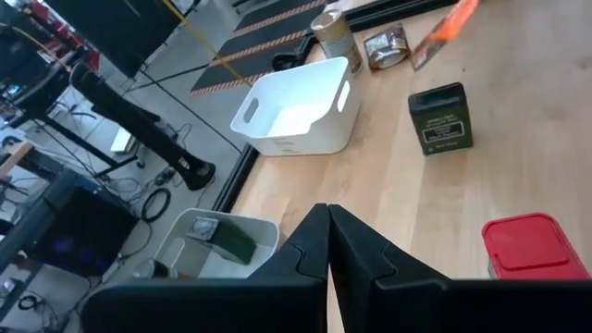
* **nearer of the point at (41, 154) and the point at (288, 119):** the point at (288, 119)
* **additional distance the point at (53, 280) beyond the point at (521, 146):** 6.8 feet
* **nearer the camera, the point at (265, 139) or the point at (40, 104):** the point at (265, 139)
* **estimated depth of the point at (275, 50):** 9.3 feet
